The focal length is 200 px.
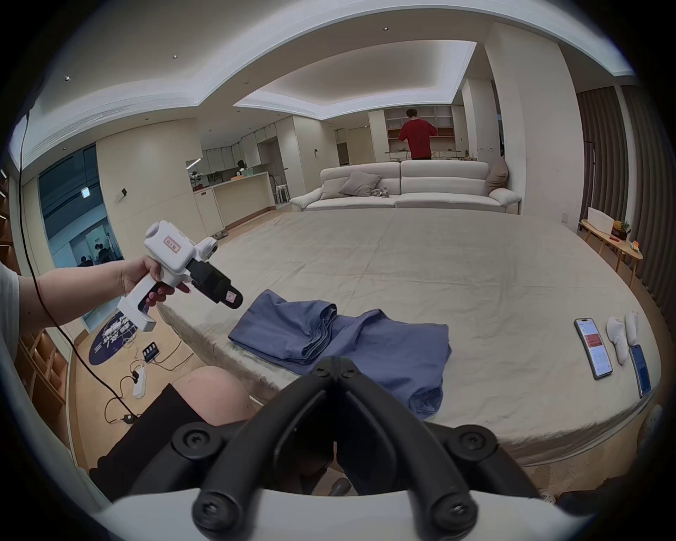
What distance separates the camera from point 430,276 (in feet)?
1.58

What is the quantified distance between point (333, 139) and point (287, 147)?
7.546 feet

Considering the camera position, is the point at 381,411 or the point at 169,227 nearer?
the point at 381,411

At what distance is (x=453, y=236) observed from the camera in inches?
26.29

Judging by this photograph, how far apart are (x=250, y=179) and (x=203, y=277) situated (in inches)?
173.11

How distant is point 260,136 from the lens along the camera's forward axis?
4.49m

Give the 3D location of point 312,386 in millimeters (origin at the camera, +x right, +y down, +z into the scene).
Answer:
(-12, 53, 82)

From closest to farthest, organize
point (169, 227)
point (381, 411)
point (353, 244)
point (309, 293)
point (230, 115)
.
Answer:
1. point (381, 411)
2. point (169, 227)
3. point (309, 293)
4. point (353, 244)
5. point (230, 115)

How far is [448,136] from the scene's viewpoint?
408.9 cm

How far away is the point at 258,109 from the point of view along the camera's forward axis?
2948 millimetres

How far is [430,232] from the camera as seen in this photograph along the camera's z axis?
29.12 inches

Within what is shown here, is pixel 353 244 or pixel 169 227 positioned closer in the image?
pixel 169 227

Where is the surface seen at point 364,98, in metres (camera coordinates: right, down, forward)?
(0.694, -4.608, 4.022)

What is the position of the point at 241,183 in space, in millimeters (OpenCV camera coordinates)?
(-2023, -1823, 3627)

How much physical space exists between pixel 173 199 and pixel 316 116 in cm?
444.6

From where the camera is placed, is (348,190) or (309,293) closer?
(309,293)

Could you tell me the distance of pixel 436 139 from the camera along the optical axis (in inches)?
170.65

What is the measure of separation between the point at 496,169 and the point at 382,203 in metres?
1.40

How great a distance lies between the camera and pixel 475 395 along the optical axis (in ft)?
0.70

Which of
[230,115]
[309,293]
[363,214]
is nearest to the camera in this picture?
[309,293]

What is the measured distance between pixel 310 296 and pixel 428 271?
32.2cm

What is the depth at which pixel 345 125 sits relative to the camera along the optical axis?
5825 millimetres

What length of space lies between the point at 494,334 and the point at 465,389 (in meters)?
0.14
